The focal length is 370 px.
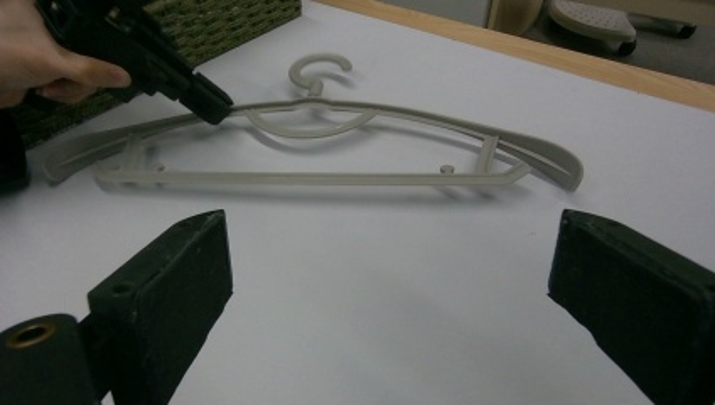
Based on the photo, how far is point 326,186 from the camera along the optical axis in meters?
0.286

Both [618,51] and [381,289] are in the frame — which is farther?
[618,51]

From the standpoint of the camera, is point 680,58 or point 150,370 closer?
point 150,370

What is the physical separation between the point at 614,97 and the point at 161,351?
41.3 centimetres

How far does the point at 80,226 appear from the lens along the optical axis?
0.271 metres

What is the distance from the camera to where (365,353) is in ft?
0.652

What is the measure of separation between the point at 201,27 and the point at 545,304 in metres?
0.433

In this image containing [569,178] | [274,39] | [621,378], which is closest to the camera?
[621,378]

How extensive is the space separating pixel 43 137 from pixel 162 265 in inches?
15.26

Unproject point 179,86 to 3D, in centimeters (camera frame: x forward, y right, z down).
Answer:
(29.6, -14.4, -9.4)

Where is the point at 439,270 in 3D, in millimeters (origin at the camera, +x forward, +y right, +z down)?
(231, 52, 43)

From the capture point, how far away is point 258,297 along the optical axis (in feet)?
0.738

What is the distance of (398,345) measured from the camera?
0.201 metres

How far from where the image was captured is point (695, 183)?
266mm

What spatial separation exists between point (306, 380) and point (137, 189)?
8.25 inches

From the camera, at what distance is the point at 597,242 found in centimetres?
8.2

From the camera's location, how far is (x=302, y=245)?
25.0 cm

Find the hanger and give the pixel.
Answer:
(338, 178)

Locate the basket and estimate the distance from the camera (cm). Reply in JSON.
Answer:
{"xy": [236, 21], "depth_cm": 44.1}
